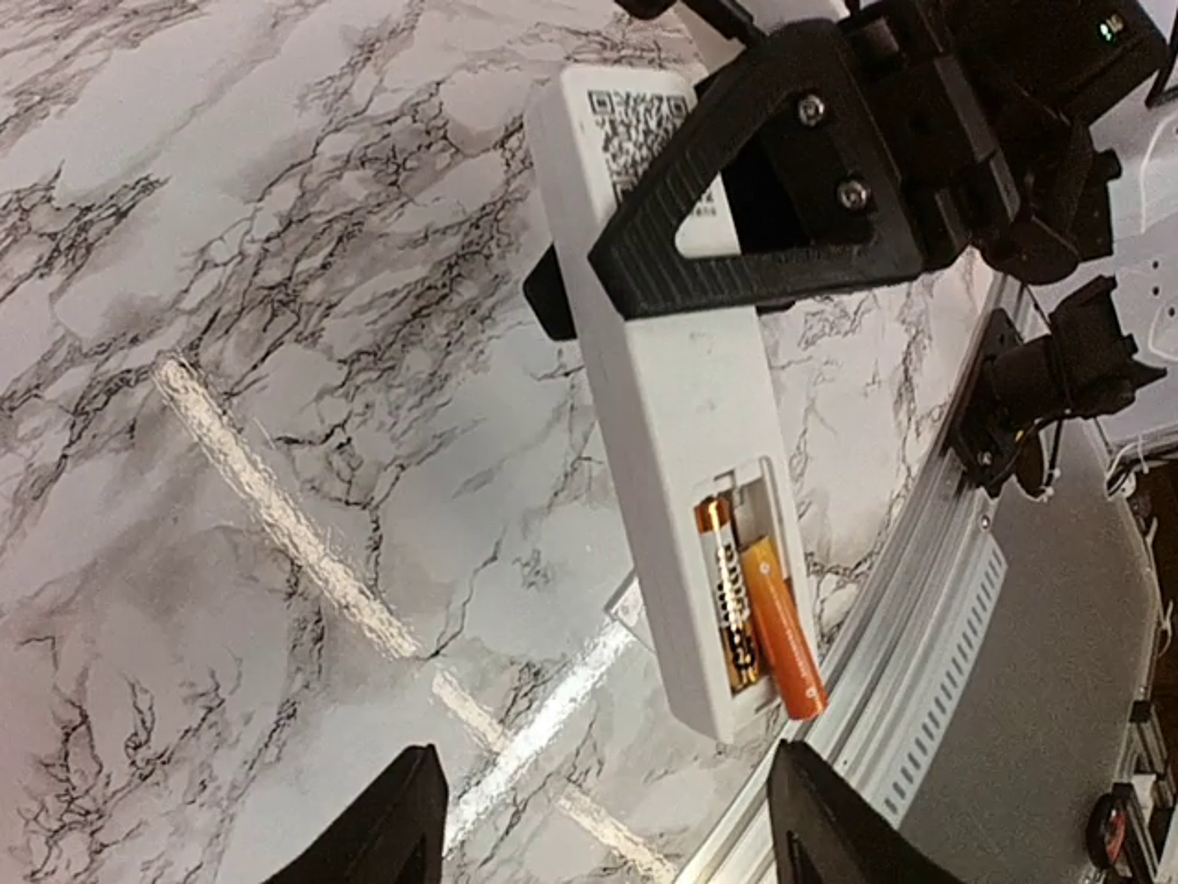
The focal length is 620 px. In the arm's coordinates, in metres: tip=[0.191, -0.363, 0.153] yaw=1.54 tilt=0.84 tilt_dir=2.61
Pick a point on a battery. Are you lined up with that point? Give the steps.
Battery: at (713, 514)
Where the gripper would land, going straight down: (431, 698)
Error right in the image ≈ 0.029 m
Error up in the image ≈ 0.048 m
Image right, in the arm's axes = (cos(yaw), sin(yaw)) = (cos(1.54), sin(1.54)) = (0.031, 1.000)
Image up, in the arm's axes = (-sin(yaw), cos(yaw)) = (-1.000, 0.031)
Move = error right × image right + error up × image up = 0.029 × (0.031, 1.000) + 0.048 × (-1.000, 0.031) = (-0.047, 0.030) m
Target = tip + move = (0.191, -0.363) + (-0.047, 0.030) = (0.144, -0.333) m
Distance to move = √((-0.047)² + 0.030²) = 0.056 m
Lined up (within 0.02 m)? 0.056 ≥ 0.02, so no
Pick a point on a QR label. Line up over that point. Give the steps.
QR label: at (635, 120)
Where the gripper would land, going straight down: (431, 698)
Error right in the image ≈ -0.001 m
Error up in the image ≈ 0.120 m
Image right, in the arm's axes = (cos(yaw), sin(yaw)) = (cos(1.54), sin(1.54)) = (0.031, 1.000)
Image up, in the arm's axes = (-sin(yaw), cos(yaw)) = (-1.000, 0.031)
Move = error right × image right + error up × image up = -0.001 × (0.031, 1.000) + 0.120 × (-1.000, 0.031) = (-0.120, 0.003) m
Target = tip + move = (0.191, -0.363) + (-0.120, 0.003) = (0.071, -0.360) m
Distance to move = √((-0.120)² + 0.003²) = 0.120 m
Lined up to begin with (within 0.02 m)? 0.120 ≥ 0.02, so no
